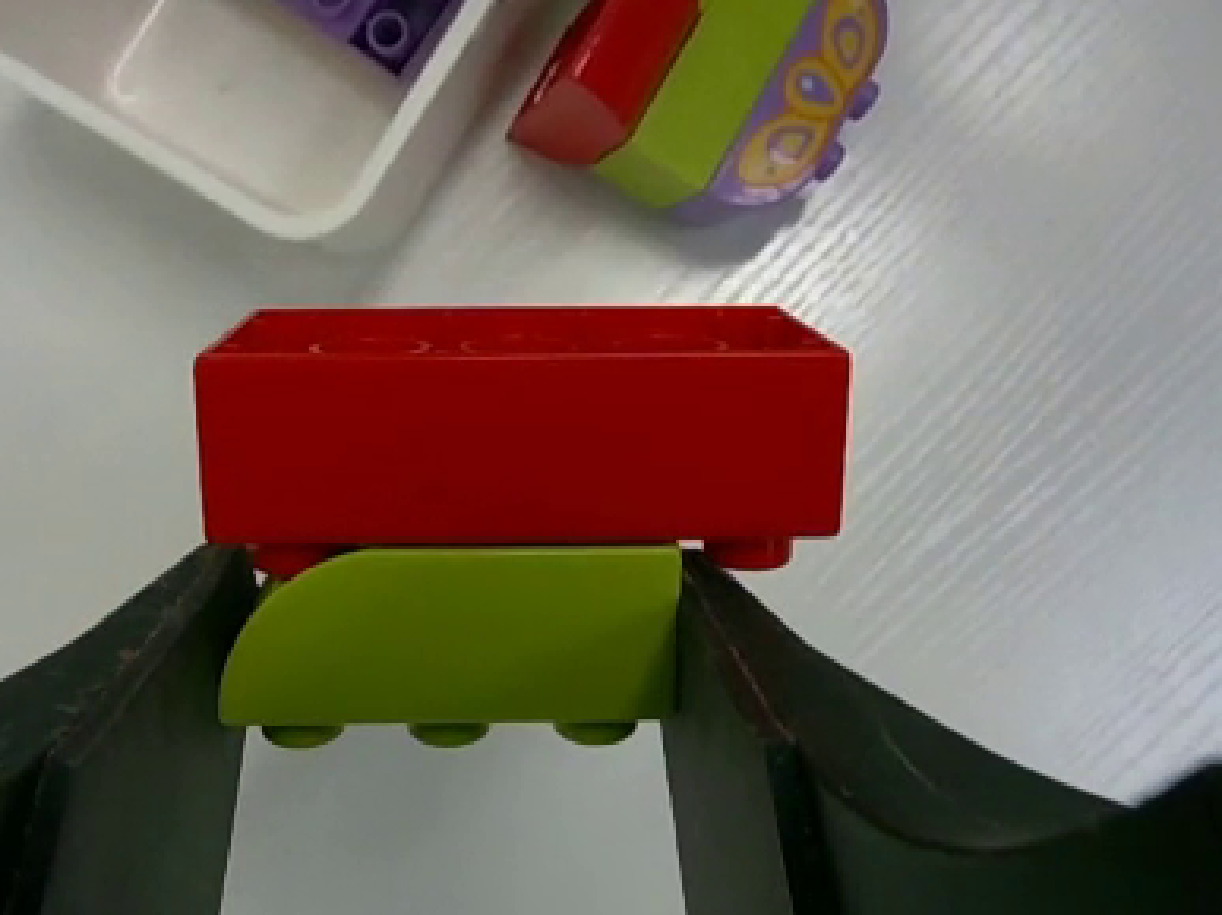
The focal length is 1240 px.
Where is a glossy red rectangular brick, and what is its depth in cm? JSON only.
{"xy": [538, 424], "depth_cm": 11.9}
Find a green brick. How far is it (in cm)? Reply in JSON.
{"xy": [727, 61], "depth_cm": 25.7}
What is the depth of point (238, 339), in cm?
12.6
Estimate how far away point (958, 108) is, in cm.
29.1
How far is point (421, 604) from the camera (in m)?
0.121
